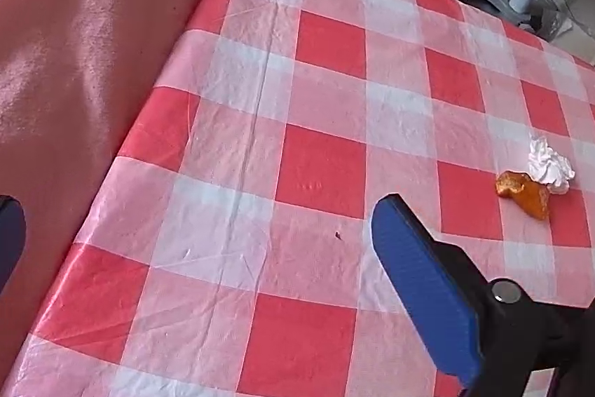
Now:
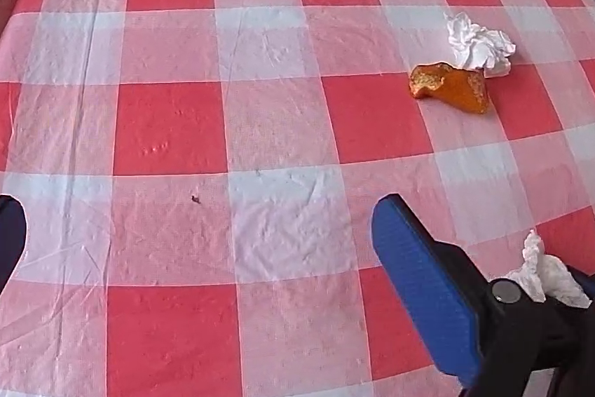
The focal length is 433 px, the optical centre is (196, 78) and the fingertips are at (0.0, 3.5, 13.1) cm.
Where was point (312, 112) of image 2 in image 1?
[427, 186]
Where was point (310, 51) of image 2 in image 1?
[431, 137]
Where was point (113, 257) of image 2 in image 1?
[266, 269]
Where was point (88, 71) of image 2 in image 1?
[261, 103]
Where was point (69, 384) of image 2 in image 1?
[206, 373]
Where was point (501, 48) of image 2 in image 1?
[565, 172]
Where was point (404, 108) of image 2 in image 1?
[489, 201]
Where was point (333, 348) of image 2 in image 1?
[414, 370]
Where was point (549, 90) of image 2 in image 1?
[588, 214]
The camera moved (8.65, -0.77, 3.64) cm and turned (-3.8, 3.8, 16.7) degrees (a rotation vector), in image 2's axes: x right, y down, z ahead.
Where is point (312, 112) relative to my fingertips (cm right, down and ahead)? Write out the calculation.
In image 1: (427, 186)
Lens distortion: too large to triangulate
Estimated depth ≈ 22.7 cm
Right of the camera ≈ 6.3 cm
Down from the camera ≈ 1.8 cm
From the fingertips = (right, down, depth) − fingertips = (6.3, 1.8, 22.7) − (0.0, 3.5, 13.1) = (6.3, -1.7, 9.6) cm
Between the fingers? no
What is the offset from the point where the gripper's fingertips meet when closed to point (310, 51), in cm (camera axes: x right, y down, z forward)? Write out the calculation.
In image 1: (431, 137)
Lens distortion: too large to triangulate
Estimated depth ≈ 25.1 cm
Right of the camera ≈ 6.8 cm
Down from the camera ≈ -1.6 cm
From the fingertips = (right, down, depth) − fingertips = (6.8, -1.6, 25.1) − (0.0, 3.5, 13.1) = (6.8, -5.1, 12.0) cm
Between the fingers? no
